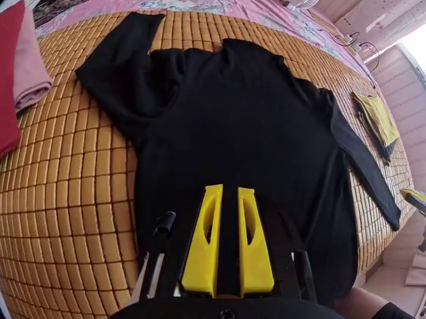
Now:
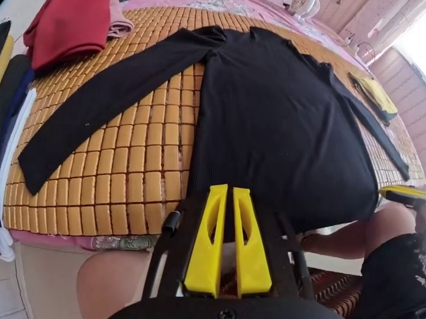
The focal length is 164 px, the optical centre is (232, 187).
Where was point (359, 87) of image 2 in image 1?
[363, 117]
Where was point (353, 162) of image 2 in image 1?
[334, 256]
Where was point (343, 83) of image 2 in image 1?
[345, 114]
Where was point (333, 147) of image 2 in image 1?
[314, 250]
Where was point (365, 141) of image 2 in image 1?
[357, 212]
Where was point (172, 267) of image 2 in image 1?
on the gripper
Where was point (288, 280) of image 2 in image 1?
on the gripper
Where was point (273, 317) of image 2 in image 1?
on the gripper
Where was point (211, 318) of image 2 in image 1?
on the gripper
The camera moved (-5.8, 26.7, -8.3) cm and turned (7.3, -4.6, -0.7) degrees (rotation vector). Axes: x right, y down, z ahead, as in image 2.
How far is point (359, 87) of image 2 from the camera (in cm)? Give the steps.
Match in image 1: (363, 117)
Lens distortion: too large to triangulate
Estimated depth ≈ 57.1 cm
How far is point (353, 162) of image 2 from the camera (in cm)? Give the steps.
Match in image 1: (334, 256)
Lens distortion: too large to triangulate
Estimated depth ≈ 36.2 cm
